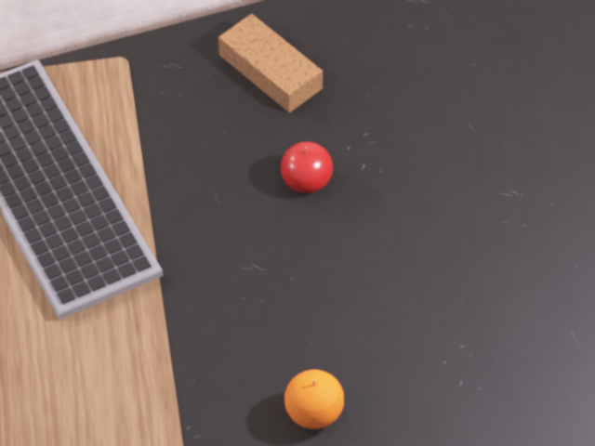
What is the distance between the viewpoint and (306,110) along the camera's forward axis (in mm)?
2744

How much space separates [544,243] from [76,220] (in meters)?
0.543

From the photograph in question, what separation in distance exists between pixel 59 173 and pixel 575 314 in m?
0.626

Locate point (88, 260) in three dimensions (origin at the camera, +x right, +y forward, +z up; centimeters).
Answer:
(-23.9, 259.5, -4.3)

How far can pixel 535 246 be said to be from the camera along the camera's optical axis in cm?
261.9

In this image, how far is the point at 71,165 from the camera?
8.780ft

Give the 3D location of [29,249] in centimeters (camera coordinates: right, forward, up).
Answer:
(-30.9, 260.9, -3.1)

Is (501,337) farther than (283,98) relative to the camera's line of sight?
No

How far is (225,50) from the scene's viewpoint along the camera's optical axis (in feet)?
9.108

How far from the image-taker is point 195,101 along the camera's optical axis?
275.5 cm

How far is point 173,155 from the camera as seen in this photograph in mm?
2706

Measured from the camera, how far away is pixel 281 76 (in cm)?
273.0

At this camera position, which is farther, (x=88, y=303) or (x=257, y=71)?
(x=257, y=71)

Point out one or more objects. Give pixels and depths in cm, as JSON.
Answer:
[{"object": "keyboard", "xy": [63, 200], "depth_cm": 264.7}]

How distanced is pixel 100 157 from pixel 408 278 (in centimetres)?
40.4

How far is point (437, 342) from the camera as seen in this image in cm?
254.4

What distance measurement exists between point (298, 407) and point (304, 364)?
0.320ft
